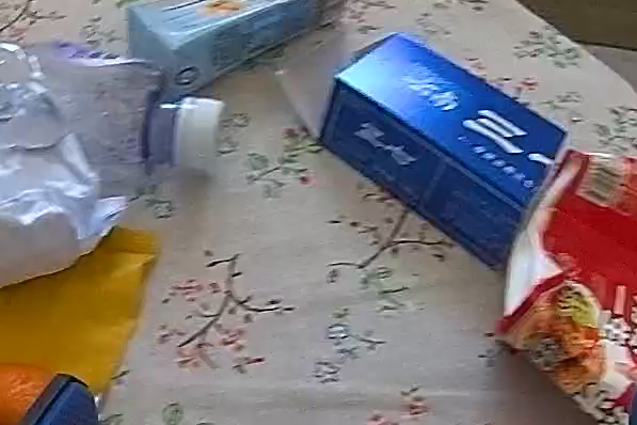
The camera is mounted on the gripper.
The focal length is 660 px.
[request] The blue box @ x=411, y=122 — how long is it? Measure in millimeters. Spell it out.
[reply] One hundred four millimetres
[request] What does the blue box @ x=411, y=122 measure across? Measure in millimeters. Spell it out.
[reply] Seventy millimetres
[request] Along the viewing direction, how far away is the blue box @ x=411, y=122? Measure in millimeters. Spell it out.
[reply] Two hundred ninety millimetres
